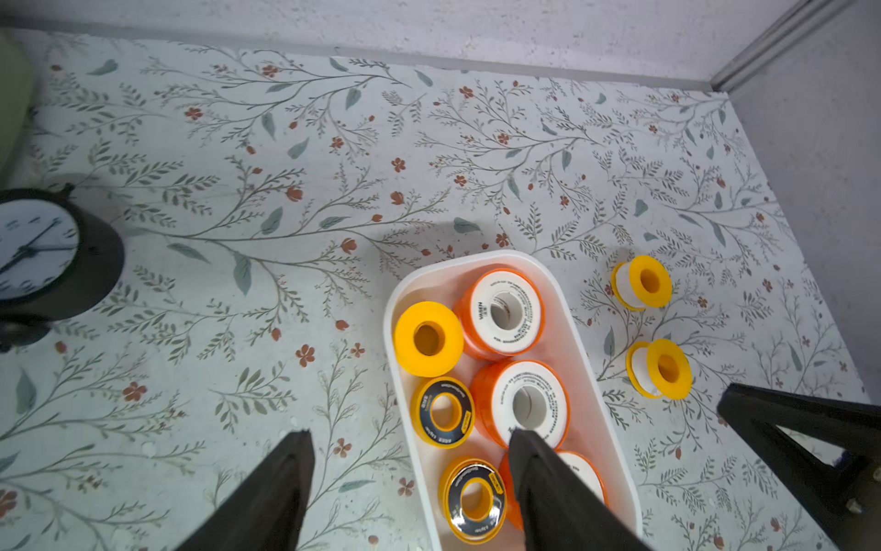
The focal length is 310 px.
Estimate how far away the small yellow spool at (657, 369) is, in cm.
32.0
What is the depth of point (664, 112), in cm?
48.9
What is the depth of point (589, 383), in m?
0.260
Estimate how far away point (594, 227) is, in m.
0.385
